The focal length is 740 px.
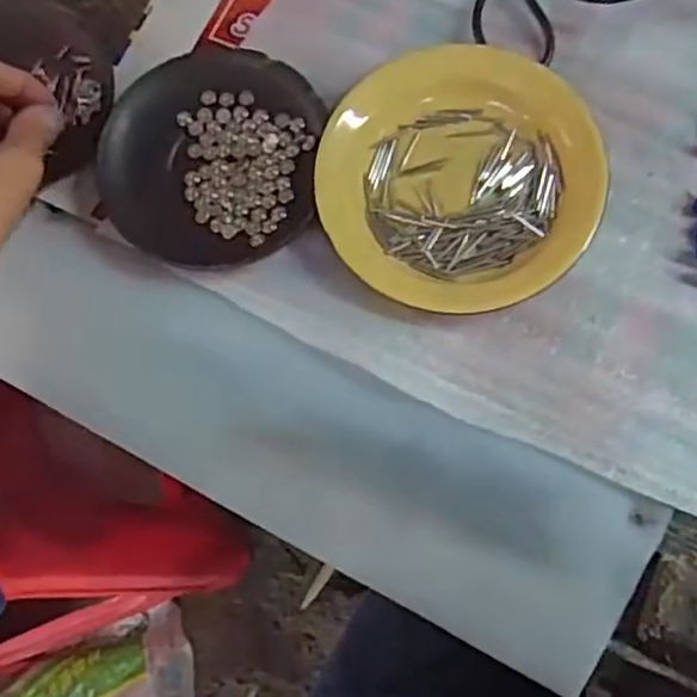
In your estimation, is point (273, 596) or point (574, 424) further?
point (273, 596)

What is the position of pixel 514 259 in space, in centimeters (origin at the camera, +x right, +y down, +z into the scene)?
(8.0, -4.2, 35.4)

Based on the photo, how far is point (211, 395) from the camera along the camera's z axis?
35.1 centimetres

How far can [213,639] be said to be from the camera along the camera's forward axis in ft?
3.025

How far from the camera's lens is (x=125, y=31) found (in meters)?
0.413

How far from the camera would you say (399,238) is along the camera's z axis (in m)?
0.363

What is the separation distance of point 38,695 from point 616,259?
0.834m

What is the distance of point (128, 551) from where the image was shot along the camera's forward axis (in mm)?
676

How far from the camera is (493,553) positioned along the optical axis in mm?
324

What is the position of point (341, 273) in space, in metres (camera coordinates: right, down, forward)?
(-0.003, -0.036, 0.353)

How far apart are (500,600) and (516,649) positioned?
0.022 metres

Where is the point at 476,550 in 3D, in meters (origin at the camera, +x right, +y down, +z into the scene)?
(0.056, 0.089, 0.326)

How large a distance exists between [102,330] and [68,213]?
7.1 centimetres

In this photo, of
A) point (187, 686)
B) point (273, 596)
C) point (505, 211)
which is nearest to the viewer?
point (505, 211)

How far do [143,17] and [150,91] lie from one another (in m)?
0.065

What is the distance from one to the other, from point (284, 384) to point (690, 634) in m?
0.198

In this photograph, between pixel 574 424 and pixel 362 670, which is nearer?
pixel 574 424

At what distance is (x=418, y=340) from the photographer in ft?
1.148

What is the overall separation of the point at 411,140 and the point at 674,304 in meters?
0.150

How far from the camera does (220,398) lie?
1.149 ft

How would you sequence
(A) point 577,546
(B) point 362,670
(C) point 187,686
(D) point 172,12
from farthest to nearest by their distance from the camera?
(C) point 187,686, (B) point 362,670, (D) point 172,12, (A) point 577,546

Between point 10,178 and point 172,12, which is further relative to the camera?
point 172,12

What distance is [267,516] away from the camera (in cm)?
33.4
